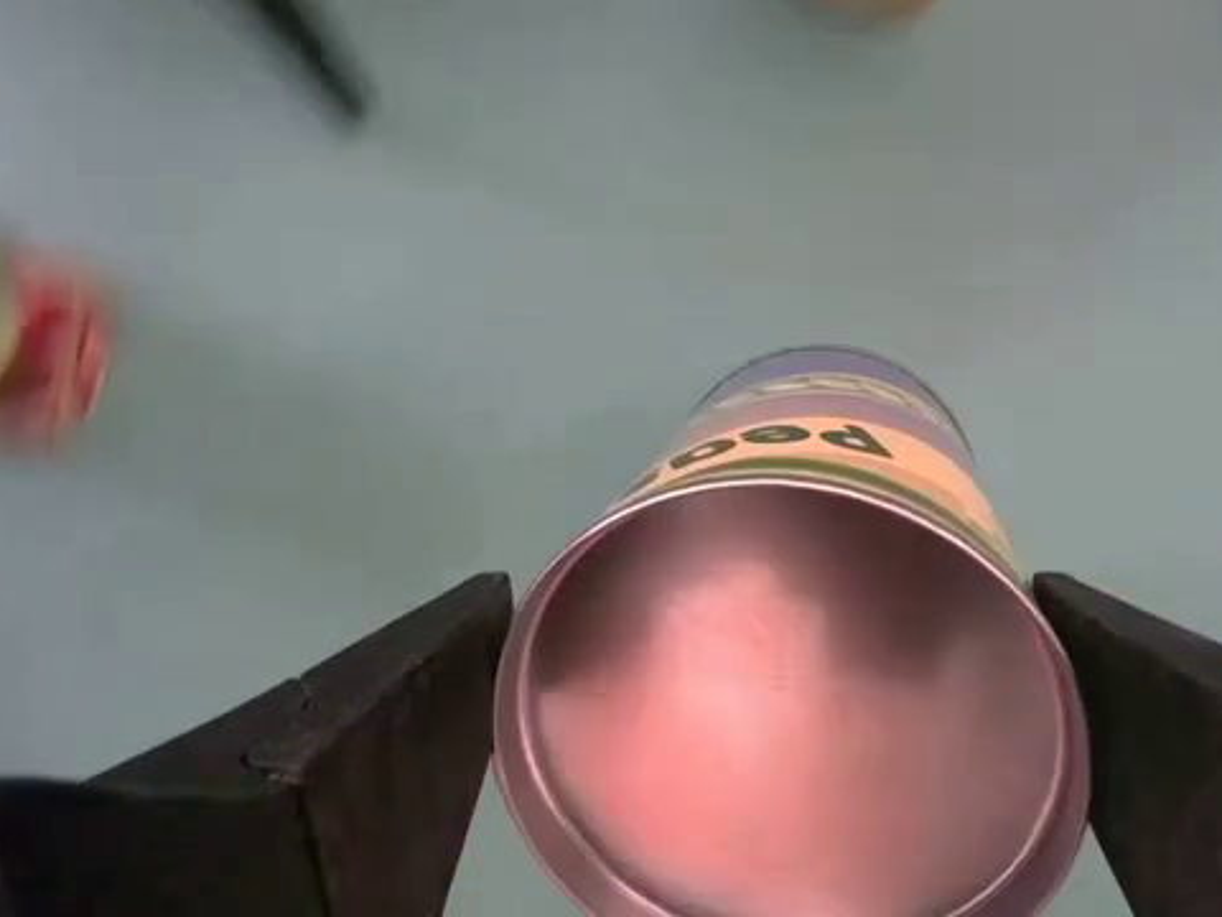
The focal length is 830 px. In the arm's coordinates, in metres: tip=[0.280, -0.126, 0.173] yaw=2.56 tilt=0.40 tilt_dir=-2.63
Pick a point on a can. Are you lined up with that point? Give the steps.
Can: pixel (803, 666)
Where the gripper would land: (771, 610)
Gap right in the picture ≈ 0.002 m
Gap up in the picture ≈ -0.005 m
Picture right, in the arm's axes = (cos(yaw), sin(yaw)) = (cos(2.56), sin(2.56)) = (-0.836, 0.549)
Picture up, in the arm's axes = (-sin(yaw), cos(yaw)) = (-0.549, -0.836)
Move = gap right * picture right + gap up * picture up = 0.002 * (-0.836, 0.549) + (-0.005) * (-0.549, -0.836) = (0.001, 0.005) m
Goal = tip + move = (0.280, -0.126) + (0.001, 0.005) = (0.281, -0.121) m
Distance to move = sqrt(0.001^2 + 0.005^2) = 0.005 m
Lined up (within 0.02 m)? 0.005 < 0.02, so yes
